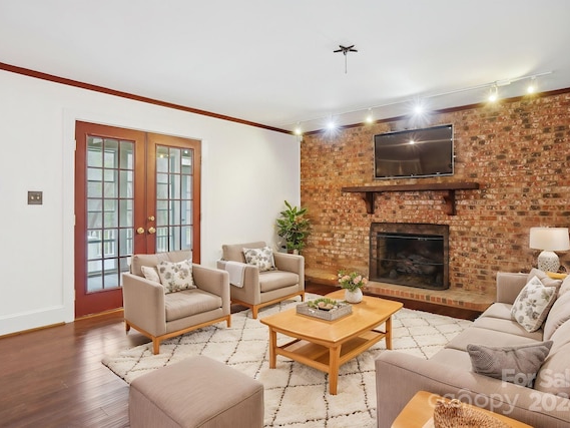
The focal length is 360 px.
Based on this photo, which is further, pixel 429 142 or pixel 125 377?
pixel 429 142

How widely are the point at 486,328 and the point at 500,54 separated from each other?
243 cm

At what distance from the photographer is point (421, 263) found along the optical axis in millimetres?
5350

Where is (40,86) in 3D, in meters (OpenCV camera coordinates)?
(-2.53, -1.32, 3.74)

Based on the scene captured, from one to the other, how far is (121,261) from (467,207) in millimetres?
4586

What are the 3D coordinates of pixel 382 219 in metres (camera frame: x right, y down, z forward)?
(1.54, 0.08, 5.72)

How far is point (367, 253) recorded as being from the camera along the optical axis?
5884 mm

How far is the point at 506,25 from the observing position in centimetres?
277

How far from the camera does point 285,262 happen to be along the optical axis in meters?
5.00

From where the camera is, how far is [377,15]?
2614mm

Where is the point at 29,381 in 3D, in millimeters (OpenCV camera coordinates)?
(-1888, 1237, 2667)

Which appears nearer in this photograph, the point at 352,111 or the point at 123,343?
the point at 123,343

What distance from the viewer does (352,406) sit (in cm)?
236

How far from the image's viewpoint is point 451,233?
508cm

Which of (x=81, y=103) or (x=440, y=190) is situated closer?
(x=81, y=103)

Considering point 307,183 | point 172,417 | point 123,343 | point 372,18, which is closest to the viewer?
point 172,417

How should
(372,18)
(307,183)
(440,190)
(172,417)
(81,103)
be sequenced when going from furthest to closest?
(307,183) > (440,190) > (81,103) > (372,18) > (172,417)

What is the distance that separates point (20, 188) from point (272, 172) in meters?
3.65

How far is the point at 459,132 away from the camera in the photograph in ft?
16.4

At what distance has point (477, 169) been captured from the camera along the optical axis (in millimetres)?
4847

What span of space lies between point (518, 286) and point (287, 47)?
299cm

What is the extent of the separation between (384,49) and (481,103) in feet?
7.69

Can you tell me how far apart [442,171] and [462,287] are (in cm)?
162
